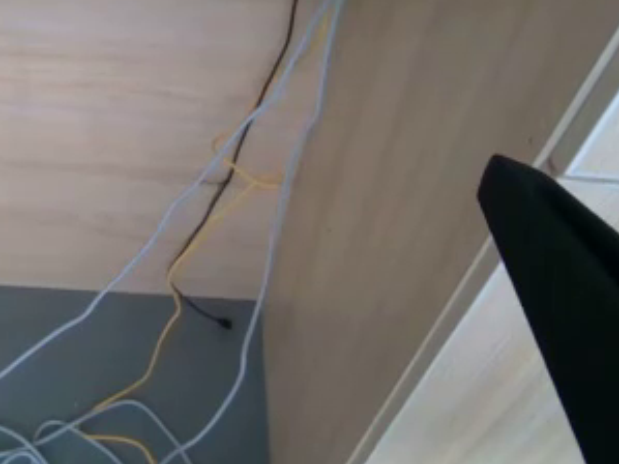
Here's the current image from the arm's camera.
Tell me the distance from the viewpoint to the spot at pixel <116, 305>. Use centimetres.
The spot at pixel <116, 305> sits 123.5 centimeters from the camera.
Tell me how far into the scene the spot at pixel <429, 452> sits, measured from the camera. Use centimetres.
The spot at pixel <429, 452> has a depth from the camera of 68.3 centimeters.
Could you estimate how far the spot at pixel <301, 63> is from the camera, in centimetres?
The depth of the spot at pixel <301, 63> is 90.8 centimeters.
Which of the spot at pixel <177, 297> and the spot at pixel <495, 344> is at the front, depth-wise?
Of the spot at pixel <177, 297> and the spot at pixel <495, 344>, the one in front from the camera's view is the spot at pixel <495, 344>.
